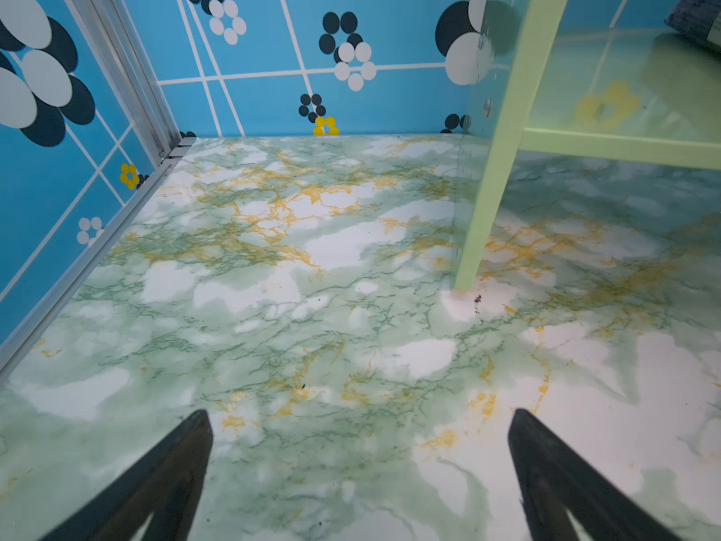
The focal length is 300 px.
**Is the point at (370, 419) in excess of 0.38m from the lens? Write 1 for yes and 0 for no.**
0

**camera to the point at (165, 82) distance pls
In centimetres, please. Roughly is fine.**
39cm

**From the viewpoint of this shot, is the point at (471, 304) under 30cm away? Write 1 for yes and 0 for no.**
1

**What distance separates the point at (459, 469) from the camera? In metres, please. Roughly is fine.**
0.17m

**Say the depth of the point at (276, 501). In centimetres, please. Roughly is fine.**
16cm

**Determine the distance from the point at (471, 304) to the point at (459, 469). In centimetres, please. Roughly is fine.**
11cm

